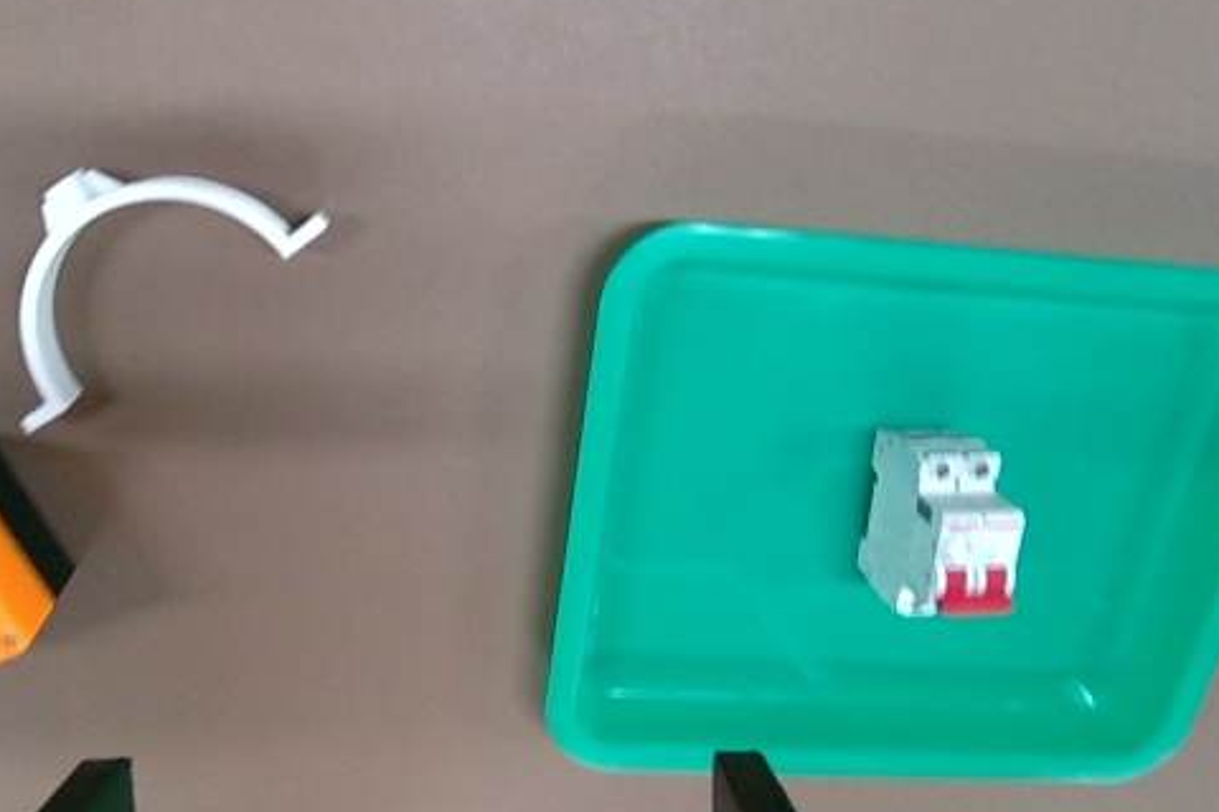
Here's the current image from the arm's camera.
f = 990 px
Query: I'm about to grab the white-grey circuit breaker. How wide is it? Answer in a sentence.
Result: Measured across, the white-grey circuit breaker comes to 67 millimeters.
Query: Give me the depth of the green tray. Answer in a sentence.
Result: The distance between the lens and the green tray is 472 millimeters.
